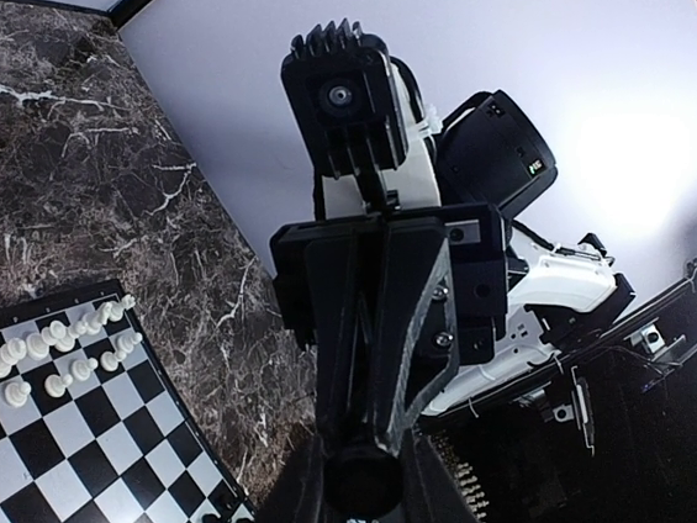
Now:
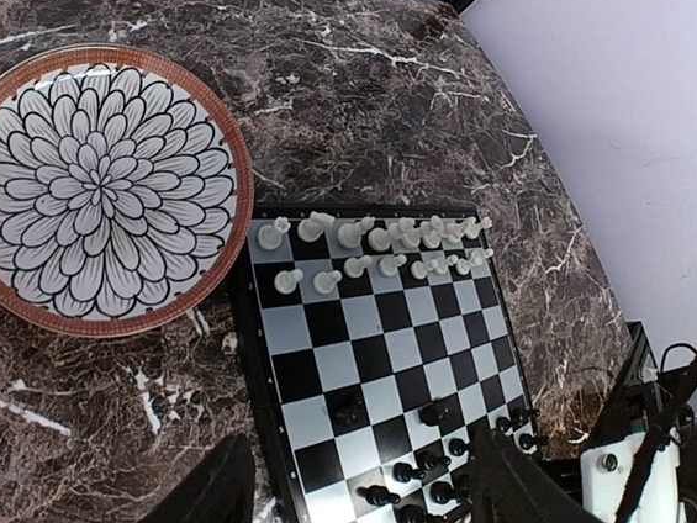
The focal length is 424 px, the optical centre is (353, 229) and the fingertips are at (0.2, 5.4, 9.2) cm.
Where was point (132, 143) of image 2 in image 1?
out of view
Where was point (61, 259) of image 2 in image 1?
out of view
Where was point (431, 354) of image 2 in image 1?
[98, 483]
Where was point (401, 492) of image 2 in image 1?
out of view
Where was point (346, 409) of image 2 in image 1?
out of view
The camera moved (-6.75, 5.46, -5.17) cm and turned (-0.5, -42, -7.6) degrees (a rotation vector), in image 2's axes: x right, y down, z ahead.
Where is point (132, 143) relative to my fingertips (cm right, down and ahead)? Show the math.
In image 1: out of view, so can't triangulate
Estimated depth ≈ 27.0 cm
Right of the camera ≈ -15.7 cm
Down from the camera ≈ -6.1 cm
Offset = (right, down, depth) − fingertips = (-15.7, -6.1, 27.0) − (0.2, 5.4, 9.2) = (-15.9, -11.5, 17.8) cm
Between the fingers? no
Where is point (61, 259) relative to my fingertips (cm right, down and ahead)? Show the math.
In image 1: out of view, so can't triangulate
Estimated depth ≈ 21.5 cm
Right of the camera ≈ -17.8 cm
Down from the camera ≈ 1.8 cm
Offset = (right, down, depth) − fingertips = (-17.8, 1.8, 21.5) − (0.2, 5.4, 9.2) = (-18.0, -3.6, 12.3) cm
Between the fingers? no
